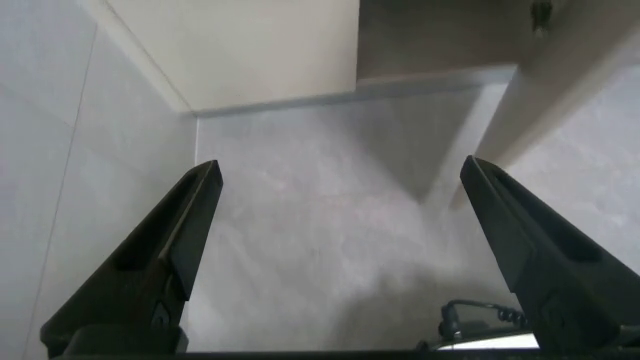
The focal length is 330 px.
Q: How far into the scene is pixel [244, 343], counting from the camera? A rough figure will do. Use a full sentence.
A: The image puts pixel [244, 343] at a depth of 714 millimetres.
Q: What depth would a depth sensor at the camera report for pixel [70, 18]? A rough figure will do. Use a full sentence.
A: By my estimate, pixel [70, 18] is 458 millimetres from the camera.
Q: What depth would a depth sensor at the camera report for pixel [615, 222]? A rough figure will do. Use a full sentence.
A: In this image, the depth of pixel [615, 222] is roughly 743 millimetres.
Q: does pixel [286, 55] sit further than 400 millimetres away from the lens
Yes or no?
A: Yes.
